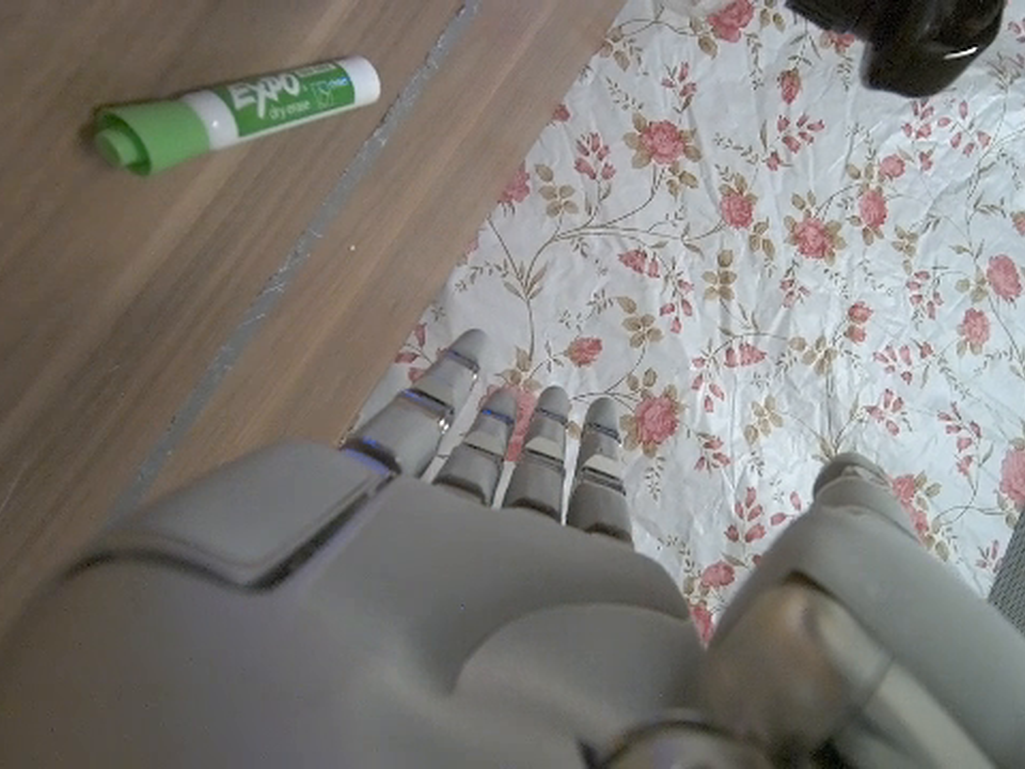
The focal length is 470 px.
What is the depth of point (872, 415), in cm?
63.6
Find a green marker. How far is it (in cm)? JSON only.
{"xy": [225, 114], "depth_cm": 16.9}
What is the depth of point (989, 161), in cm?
70.1
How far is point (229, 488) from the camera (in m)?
0.062
